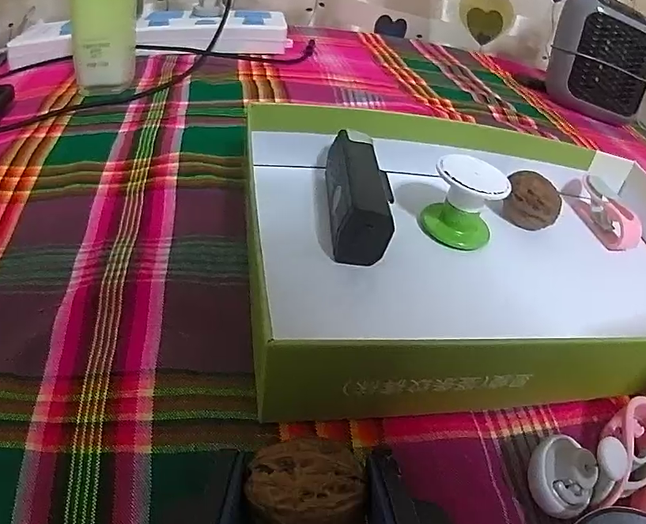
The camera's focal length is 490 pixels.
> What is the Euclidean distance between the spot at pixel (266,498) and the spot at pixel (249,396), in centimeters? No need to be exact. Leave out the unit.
4
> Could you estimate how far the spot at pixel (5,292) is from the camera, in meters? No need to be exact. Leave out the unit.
0.16
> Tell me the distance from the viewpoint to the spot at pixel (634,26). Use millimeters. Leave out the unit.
374
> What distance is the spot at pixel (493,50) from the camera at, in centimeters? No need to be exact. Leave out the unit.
58
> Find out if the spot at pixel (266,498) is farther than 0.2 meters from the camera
no
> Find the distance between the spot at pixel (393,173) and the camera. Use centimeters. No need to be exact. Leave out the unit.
25
